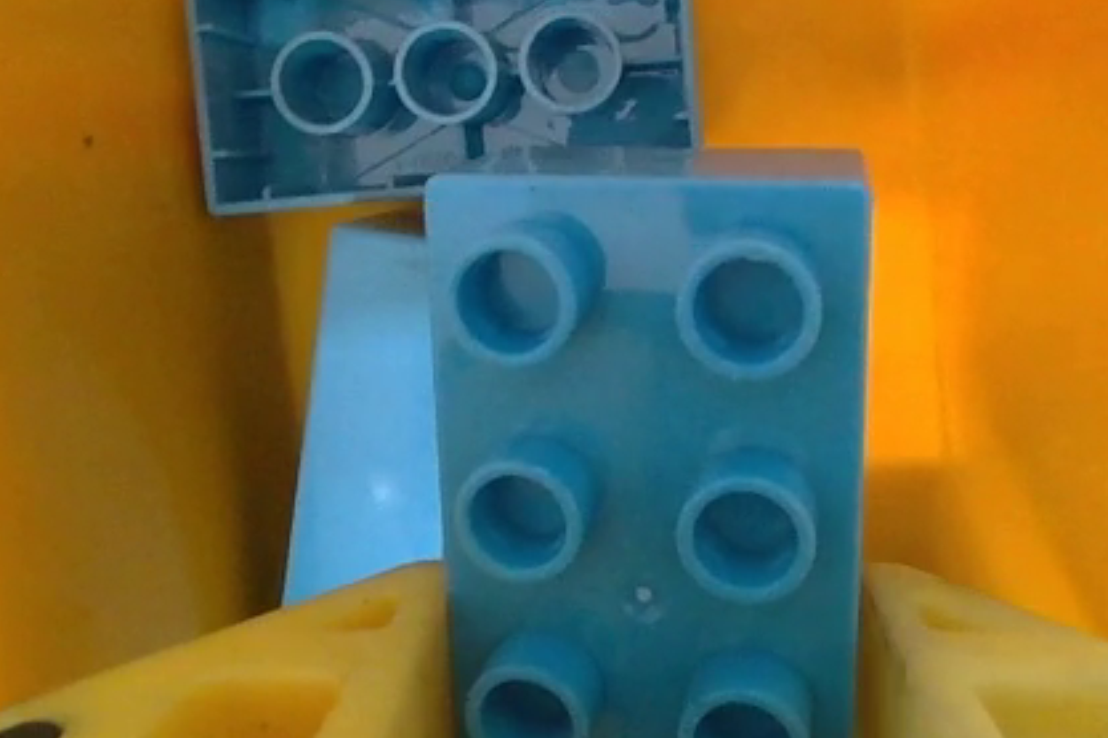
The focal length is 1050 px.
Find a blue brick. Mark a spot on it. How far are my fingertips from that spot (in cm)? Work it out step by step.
Where the fingertips would meet: pixel (661, 617), depth ≈ 9.4 cm
Blue brick: pixel (646, 311), depth ≈ 7.1 cm
Forward = object depth − fingertip depth = 7.1 − 9.4 = -2.3 cm
Right of the fingertips ≈ -0.1 cm
Down from the fingertips ≈ -2.9 cm
Distance = √(forward² + right² + down²) = √((-2.3)² + (-0.1)² + (-2.9)²) = 3.7 cm
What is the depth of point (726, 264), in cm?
6.9
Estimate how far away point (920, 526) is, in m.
0.156
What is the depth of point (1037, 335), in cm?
11.4
